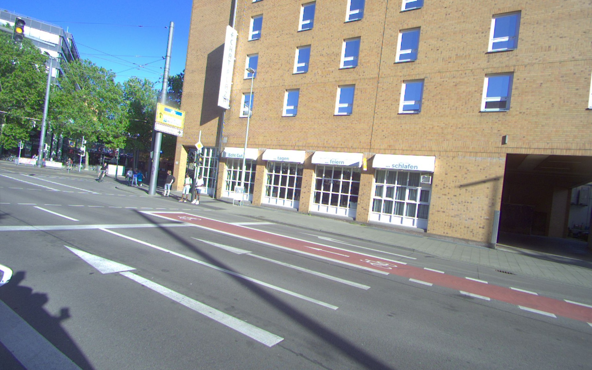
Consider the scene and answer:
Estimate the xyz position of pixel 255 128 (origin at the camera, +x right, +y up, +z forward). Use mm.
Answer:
(-2973, 4443, 21763)

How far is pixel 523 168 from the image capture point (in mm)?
18197

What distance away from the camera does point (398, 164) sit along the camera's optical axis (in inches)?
635

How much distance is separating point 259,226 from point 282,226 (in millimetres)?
1387

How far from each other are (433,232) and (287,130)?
1085 centimetres

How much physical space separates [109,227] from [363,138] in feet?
44.6

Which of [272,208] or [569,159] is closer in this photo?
[569,159]

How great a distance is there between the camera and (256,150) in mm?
21516

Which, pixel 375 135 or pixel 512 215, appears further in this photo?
pixel 512 215

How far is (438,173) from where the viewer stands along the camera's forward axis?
15.4 m

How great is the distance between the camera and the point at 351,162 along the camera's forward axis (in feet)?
57.4

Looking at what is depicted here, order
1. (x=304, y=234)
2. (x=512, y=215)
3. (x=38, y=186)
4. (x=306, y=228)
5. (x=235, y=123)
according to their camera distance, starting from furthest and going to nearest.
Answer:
(x=512, y=215), (x=235, y=123), (x=38, y=186), (x=306, y=228), (x=304, y=234)

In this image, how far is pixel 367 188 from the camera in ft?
56.8

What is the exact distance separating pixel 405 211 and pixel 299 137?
7.96 metres

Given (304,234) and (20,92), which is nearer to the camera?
(304,234)

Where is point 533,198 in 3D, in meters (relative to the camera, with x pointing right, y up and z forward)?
(20.56, -0.45, 26.52)

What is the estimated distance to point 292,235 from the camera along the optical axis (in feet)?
37.0

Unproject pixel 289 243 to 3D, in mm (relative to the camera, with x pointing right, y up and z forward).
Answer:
(-239, -1496, 9424)

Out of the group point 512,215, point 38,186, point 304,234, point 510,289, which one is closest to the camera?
point 510,289

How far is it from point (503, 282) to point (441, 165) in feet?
27.9

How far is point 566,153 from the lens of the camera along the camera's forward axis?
42.5ft

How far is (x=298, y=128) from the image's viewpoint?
1991cm

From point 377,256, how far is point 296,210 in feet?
35.9
